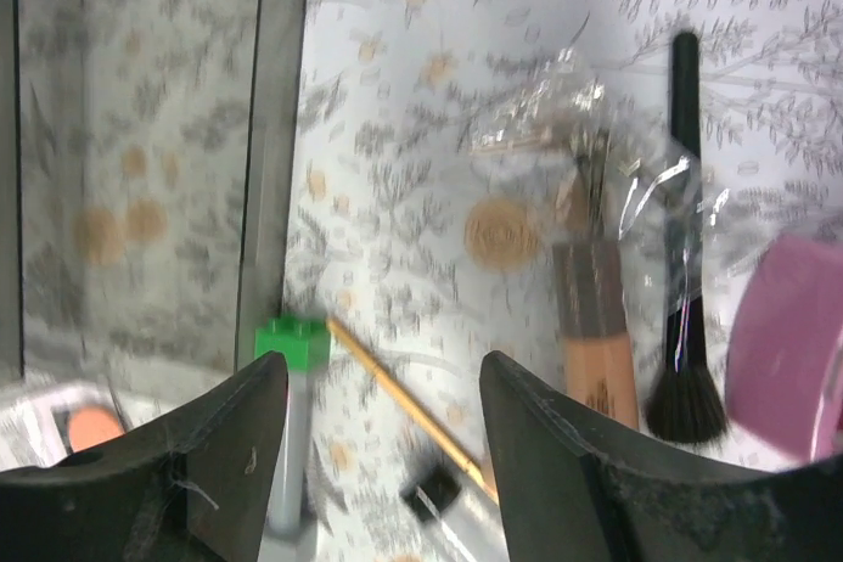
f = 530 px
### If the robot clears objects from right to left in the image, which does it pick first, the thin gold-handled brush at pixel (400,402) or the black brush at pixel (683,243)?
the black brush

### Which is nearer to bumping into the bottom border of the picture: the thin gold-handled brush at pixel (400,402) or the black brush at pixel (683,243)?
the thin gold-handled brush

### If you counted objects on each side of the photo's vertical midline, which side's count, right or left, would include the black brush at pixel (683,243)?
right

